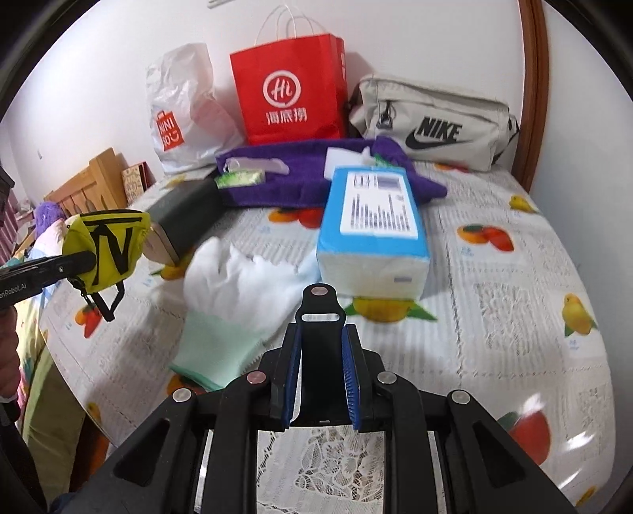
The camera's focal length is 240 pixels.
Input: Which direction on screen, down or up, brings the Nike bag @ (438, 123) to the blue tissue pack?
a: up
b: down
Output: b
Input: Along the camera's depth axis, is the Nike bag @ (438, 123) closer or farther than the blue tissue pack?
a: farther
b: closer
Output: a
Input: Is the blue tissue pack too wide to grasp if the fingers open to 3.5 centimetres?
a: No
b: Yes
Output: b
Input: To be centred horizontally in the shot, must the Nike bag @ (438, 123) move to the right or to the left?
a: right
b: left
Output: b
